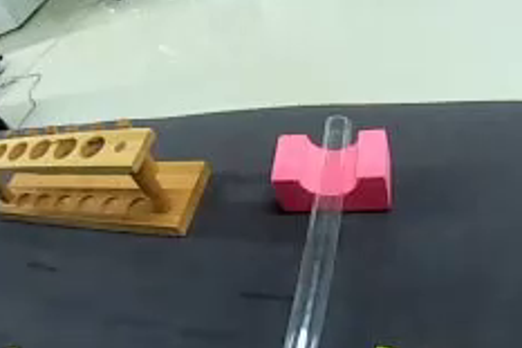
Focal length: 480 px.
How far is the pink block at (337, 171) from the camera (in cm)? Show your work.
True size ≈ 8.1 cm
Opposite edges: (271, 173), (390, 170)
Size in the image = √((390 − 271)² + (173 − 170)²) = 119 px
Distance from the camera = focal length × true size ÷ size in the image = 480 × 8.1 ÷ 119 = 32.7 cm
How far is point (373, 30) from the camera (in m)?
1.79
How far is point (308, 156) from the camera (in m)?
0.33
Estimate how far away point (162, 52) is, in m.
2.25
